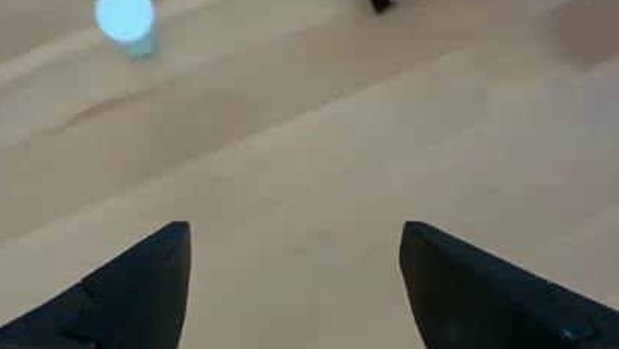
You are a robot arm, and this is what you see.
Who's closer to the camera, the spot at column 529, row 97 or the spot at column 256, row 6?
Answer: the spot at column 256, row 6
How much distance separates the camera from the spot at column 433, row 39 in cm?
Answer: about 31 cm
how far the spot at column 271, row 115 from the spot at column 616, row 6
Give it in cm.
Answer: about 24 cm
